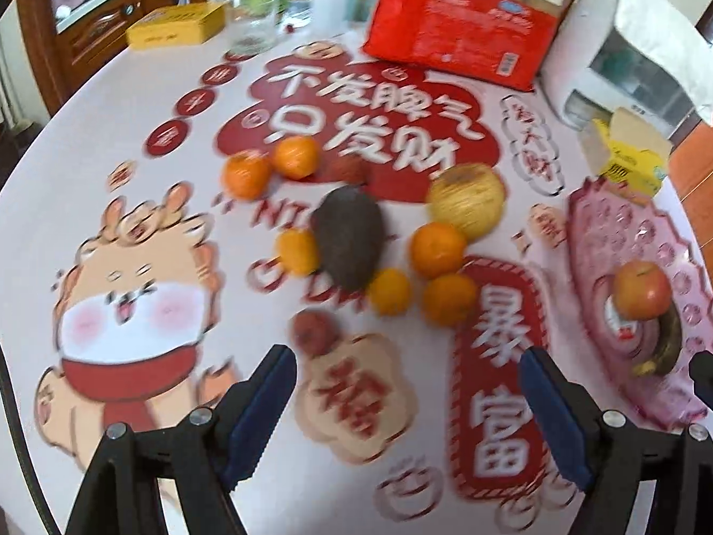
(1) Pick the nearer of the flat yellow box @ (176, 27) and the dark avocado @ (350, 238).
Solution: The nearer one is the dark avocado.
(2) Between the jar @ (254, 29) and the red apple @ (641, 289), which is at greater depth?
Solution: Farther: the jar
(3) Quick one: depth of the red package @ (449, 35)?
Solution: Its depth is about 38.7cm.
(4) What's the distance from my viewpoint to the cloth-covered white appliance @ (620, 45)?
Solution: The camera is 32.3cm from the cloth-covered white appliance @ (620, 45).
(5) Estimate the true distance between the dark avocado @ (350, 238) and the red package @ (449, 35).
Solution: It comes to 36.6cm.
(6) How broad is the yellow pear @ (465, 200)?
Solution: Maybe 6.6cm.
